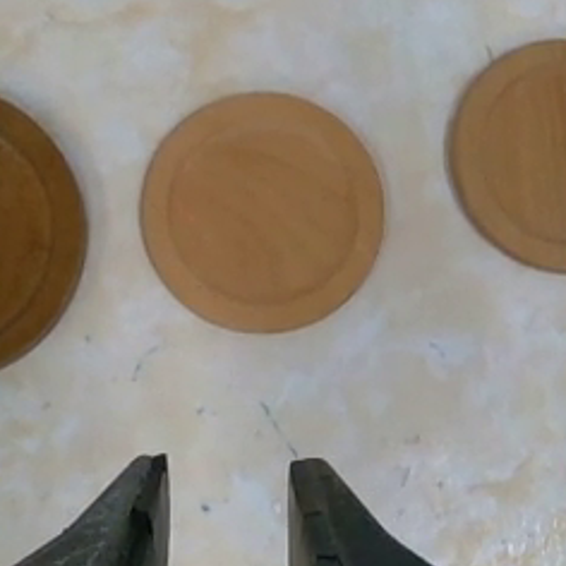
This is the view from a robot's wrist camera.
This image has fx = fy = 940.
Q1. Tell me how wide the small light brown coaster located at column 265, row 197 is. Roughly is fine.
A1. about 9 centimetres

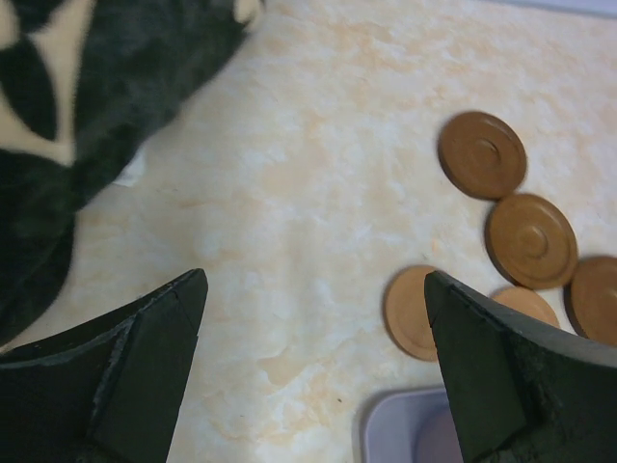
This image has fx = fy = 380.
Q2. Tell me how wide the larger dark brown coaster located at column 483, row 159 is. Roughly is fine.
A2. about 10 centimetres

